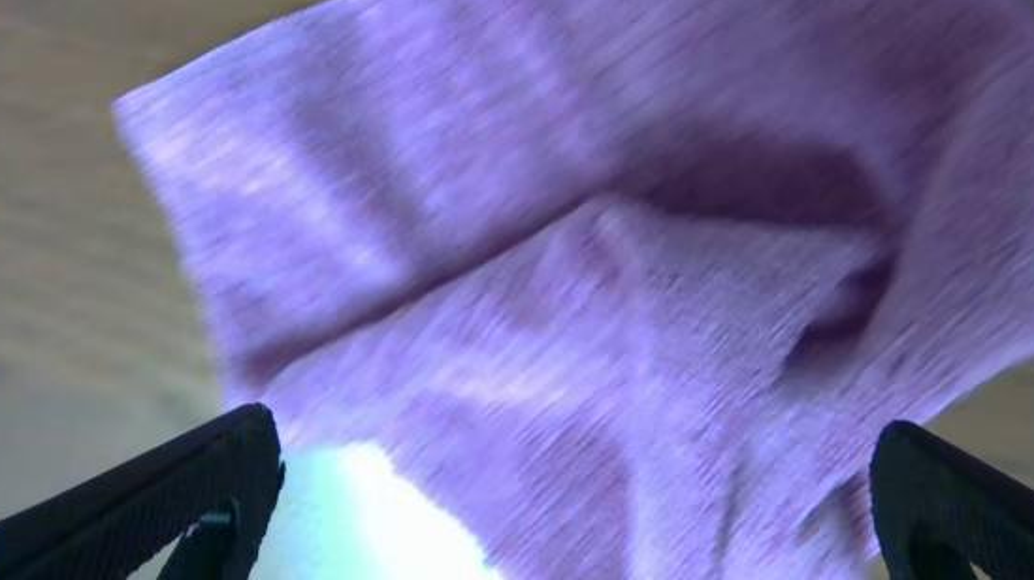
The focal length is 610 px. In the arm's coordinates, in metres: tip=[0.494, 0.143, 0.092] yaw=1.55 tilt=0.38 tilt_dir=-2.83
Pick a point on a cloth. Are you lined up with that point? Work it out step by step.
Cloth: at (650, 193)
Going straight down, the gripper lands at: (614, 329)
Gap right in the image ≈ 0.010 m
Gap up in the image ≈ 0.043 m
Image right, in the arm's axes = (cos(yaw), sin(yaw)) = (cos(1.55), sin(1.55)) = (0.021, 1.000)
Image up, in the arm's axes = (-sin(yaw), cos(yaw)) = (-1.000, 0.021)
Move = gap right × image right + gap up × image up = 0.010 × (0.021, 1.000) + 0.043 × (-1.000, 0.021) = (-0.043, 0.011) m
New position = tip + move = (0.494, 0.143) + (-0.043, 0.011) = (0.451, 0.154) m
Length of the move = √((-0.043)² + 0.011²) = 0.044 m
Lined up (within 0.02 m)? 0.044 ≥ 0.02, so no
